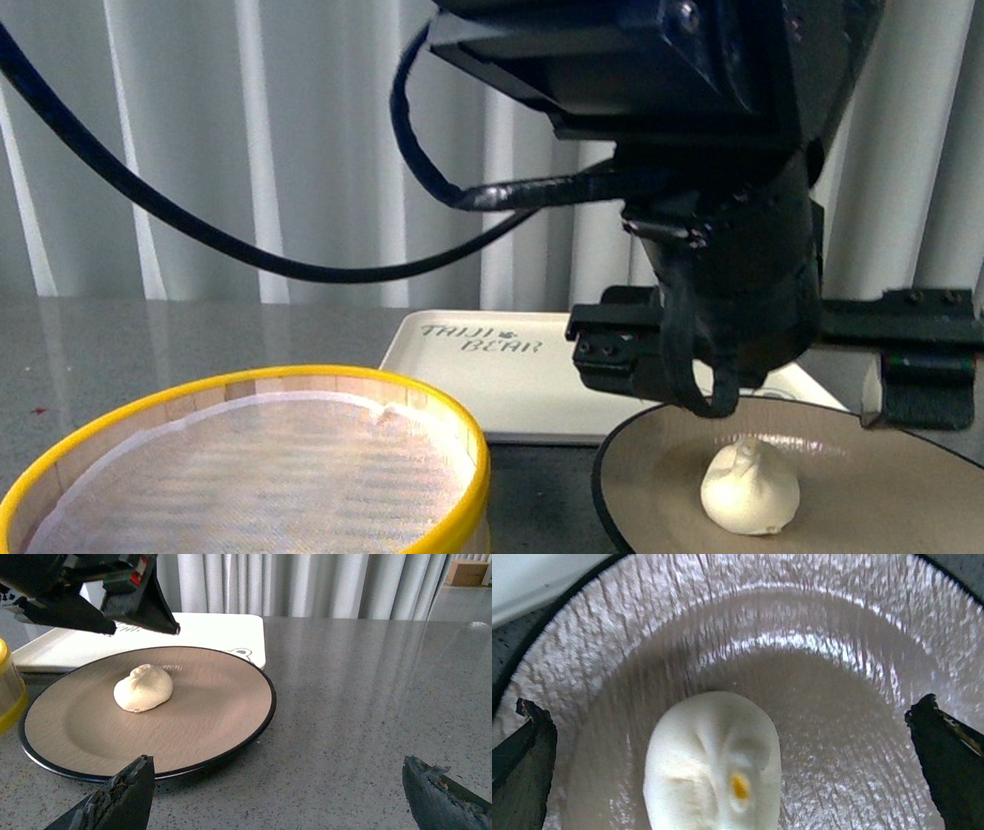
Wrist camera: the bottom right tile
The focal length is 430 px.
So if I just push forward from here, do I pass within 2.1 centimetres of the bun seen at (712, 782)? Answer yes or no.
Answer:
No
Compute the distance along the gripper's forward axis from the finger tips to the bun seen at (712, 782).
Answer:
Around 1.4 centimetres
